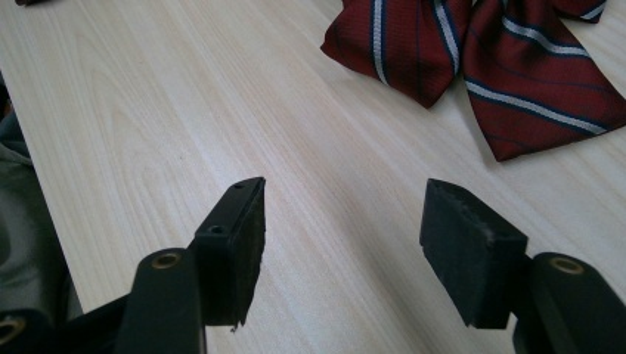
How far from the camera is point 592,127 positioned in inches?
5.46

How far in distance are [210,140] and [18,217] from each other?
199mm

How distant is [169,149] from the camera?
0.20 metres

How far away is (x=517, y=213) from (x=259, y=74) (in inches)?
6.19

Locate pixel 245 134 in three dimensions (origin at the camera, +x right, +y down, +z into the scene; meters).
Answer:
(-0.039, -0.024, 0.188)

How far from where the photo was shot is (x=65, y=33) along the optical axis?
0.808ft

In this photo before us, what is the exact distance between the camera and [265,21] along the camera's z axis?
0.672ft

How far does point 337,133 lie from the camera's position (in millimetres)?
175

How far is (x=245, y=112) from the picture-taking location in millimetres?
191

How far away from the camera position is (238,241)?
74 mm

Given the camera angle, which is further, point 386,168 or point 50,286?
point 50,286

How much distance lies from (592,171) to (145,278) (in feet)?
0.59

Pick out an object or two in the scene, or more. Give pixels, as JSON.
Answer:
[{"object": "striped tie", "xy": [480, 59]}]

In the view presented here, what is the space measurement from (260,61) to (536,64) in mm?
148

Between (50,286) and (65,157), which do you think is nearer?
(65,157)

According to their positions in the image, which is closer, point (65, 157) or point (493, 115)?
point (493, 115)

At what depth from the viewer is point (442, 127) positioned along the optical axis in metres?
0.16

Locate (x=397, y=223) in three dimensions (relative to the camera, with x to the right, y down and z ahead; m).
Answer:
(0.042, 0.023, 0.157)
